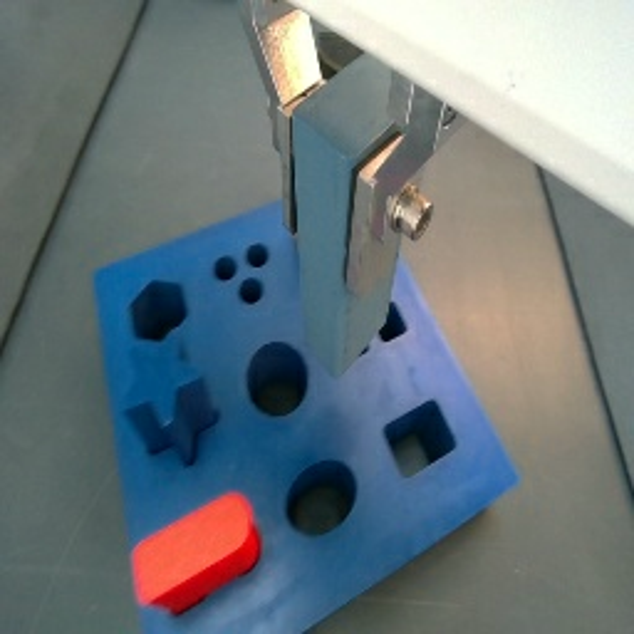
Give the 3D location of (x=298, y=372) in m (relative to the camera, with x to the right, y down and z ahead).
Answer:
(-0.009, 0.030, 0.294)

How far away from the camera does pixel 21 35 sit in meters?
0.387

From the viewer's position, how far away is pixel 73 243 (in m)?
0.369

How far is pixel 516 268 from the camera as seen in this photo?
38.0 centimetres

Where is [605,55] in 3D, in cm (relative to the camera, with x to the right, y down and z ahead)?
(4.9, -3.3, 6.4)

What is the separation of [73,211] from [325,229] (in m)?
0.346

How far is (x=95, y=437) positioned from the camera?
11.59 inches

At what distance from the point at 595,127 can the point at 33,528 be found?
341 mm

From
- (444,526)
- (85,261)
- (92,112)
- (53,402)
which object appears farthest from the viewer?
(92,112)

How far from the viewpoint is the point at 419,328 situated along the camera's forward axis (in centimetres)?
28.7

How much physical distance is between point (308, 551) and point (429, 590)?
0.326 ft

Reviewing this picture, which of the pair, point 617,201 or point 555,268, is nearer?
point 617,201

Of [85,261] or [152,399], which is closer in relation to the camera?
[152,399]

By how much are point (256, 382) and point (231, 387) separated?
0.035 metres

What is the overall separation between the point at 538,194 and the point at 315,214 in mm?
383

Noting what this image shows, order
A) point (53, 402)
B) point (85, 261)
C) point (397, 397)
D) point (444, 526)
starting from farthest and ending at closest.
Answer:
1. point (85, 261)
2. point (53, 402)
3. point (397, 397)
4. point (444, 526)

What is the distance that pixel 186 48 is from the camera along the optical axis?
1.670 feet

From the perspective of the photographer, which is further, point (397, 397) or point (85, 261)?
point (85, 261)

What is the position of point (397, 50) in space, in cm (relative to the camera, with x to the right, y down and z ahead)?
(1.8, -4.2, 8.0)

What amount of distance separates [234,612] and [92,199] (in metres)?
0.335

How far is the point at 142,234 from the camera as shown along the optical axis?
0.378 m

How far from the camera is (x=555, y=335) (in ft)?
1.147

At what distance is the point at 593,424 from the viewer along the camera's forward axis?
316mm
